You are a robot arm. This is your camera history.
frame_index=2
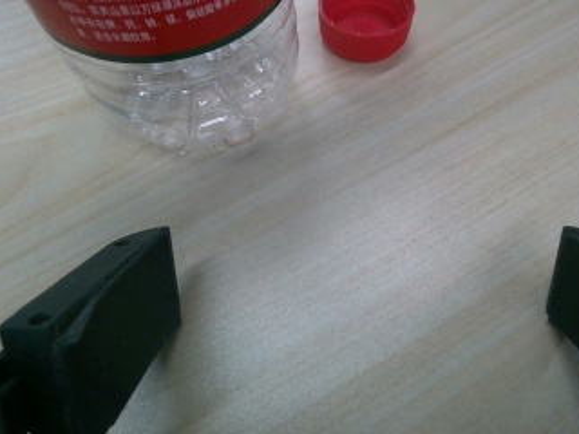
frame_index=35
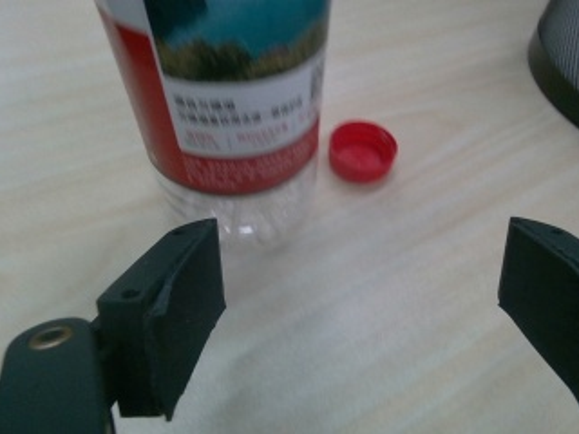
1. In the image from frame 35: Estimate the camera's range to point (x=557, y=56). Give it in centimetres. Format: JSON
{"answer_cm": 22.0}
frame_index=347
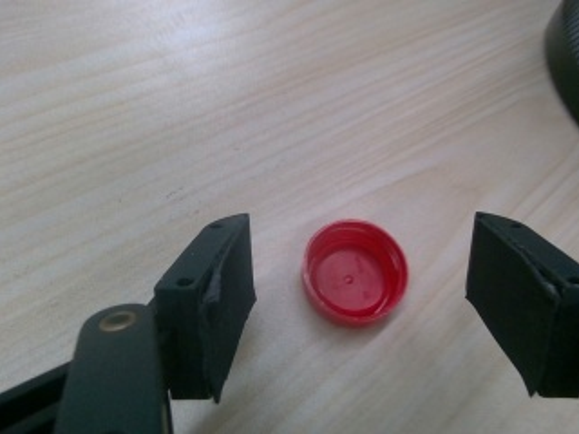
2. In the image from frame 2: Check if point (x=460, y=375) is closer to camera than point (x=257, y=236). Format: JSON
{"answer": true}
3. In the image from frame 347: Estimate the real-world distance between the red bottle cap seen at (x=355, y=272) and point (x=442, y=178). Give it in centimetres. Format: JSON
{"answer_cm": 5.7}
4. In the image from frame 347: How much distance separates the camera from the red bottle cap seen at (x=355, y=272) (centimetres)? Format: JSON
{"answer_cm": 13.0}
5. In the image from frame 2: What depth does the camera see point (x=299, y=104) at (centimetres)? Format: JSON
{"answer_cm": 12.9}
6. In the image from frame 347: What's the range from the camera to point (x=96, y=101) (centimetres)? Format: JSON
{"answer_cm": 15.7}
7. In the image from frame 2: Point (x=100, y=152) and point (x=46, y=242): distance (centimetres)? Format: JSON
{"answer_cm": 3.1}
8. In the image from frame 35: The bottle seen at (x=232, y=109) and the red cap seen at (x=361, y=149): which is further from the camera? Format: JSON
{"answer": "red cap"}
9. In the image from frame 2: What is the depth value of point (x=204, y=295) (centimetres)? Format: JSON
{"answer_cm": 10.3}
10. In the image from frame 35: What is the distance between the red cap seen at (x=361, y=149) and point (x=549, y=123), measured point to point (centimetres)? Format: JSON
{"answer_cm": 12.0}
